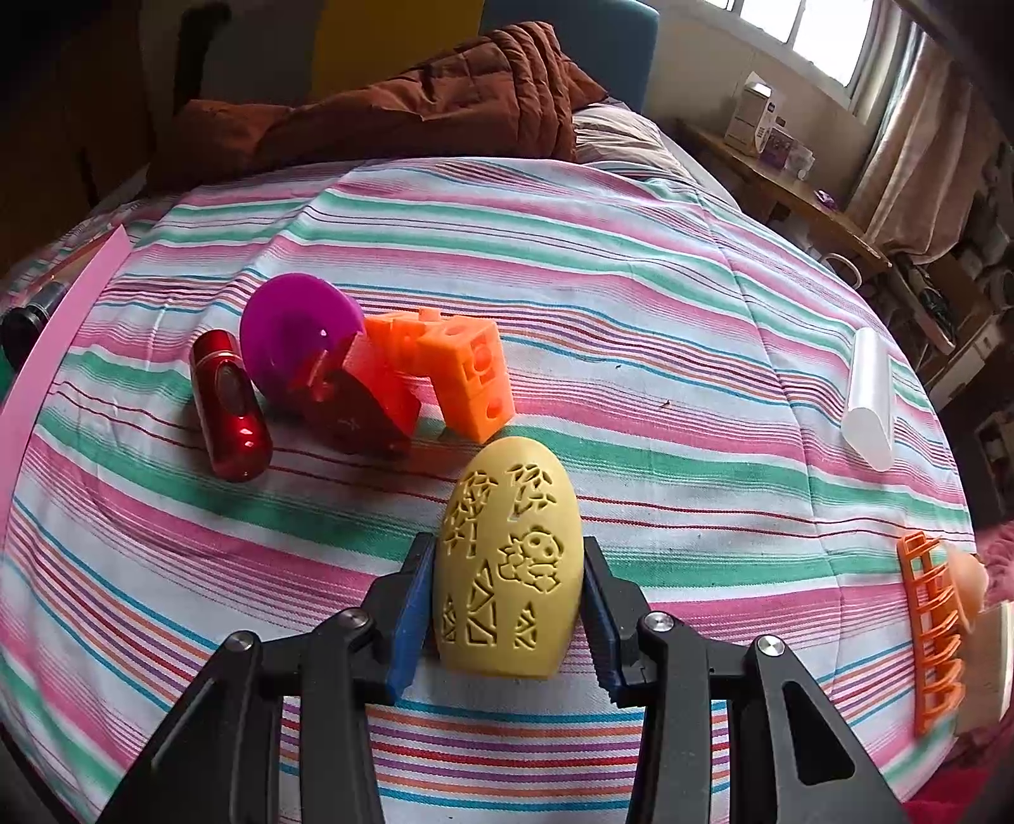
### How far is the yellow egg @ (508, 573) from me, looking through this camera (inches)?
3.7 in

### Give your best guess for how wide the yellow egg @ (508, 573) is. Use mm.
40 mm

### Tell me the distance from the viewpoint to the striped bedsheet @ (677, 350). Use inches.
7.3 in

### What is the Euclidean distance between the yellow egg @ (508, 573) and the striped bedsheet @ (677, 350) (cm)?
15.3 cm

